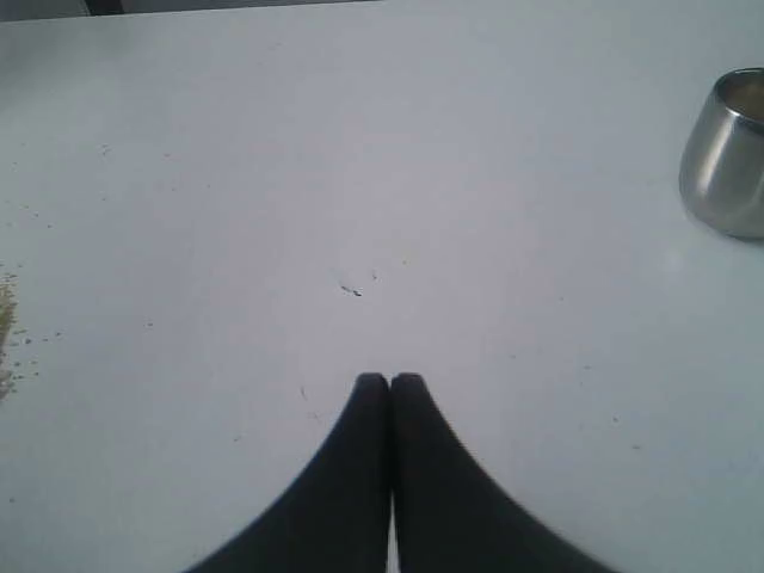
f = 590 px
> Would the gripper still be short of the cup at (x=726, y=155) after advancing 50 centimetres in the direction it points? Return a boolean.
False
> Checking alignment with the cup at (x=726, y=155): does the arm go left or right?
Right
